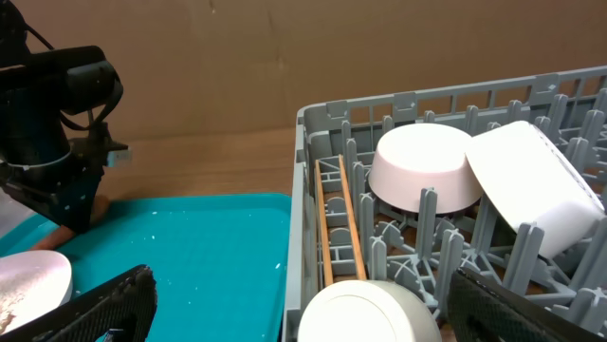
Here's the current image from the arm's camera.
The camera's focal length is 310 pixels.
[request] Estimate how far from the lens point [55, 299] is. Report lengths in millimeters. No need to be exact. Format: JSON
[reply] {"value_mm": 307}
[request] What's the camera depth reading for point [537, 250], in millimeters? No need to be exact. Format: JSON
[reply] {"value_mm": 207}
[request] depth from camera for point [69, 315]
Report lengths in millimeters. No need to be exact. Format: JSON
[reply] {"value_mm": 63}
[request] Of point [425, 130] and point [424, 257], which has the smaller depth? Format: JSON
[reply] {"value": "point [424, 257]"}
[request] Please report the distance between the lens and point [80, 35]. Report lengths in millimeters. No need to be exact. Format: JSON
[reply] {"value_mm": 596}
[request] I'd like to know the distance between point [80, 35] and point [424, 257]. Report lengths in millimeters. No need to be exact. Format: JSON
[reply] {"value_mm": 717}
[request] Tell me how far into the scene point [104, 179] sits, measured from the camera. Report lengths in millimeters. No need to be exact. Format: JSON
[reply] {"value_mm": 557}
